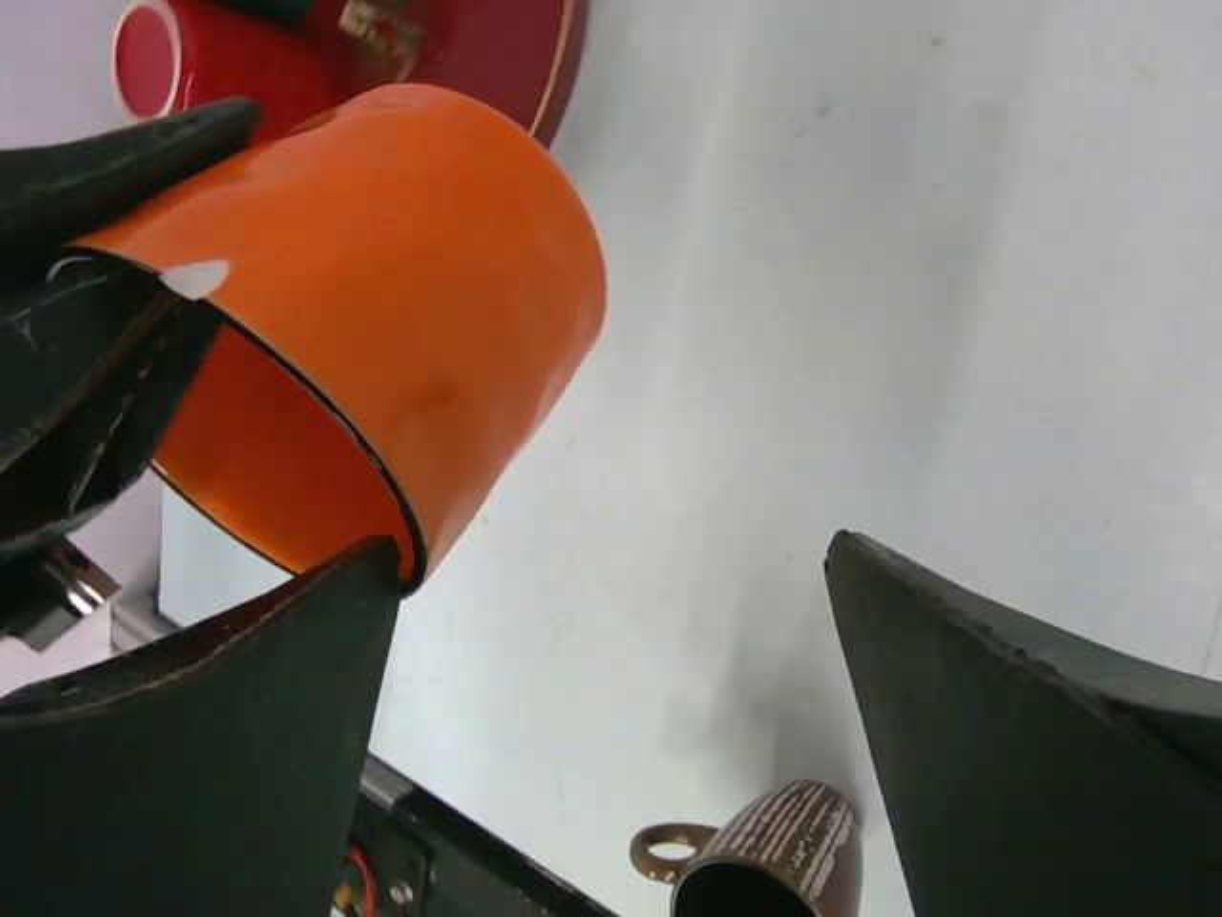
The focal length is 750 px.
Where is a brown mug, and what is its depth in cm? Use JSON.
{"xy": [787, 854], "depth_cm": 27.8}
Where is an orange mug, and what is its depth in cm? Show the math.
Position in the image: (401, 256)
Opposite edges: (273, 142), (465, 526)
Size in the image = √((465 - 273)² + (526 - 142)²) = 429 px
Real size ≈ 8.0 cm
Depth = focal length · real size / size in the image = 750 · 8.0 / 429 = 14.0 cm
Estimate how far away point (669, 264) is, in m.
0.353
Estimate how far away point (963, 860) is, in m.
0.093
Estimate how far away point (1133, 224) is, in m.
0.258
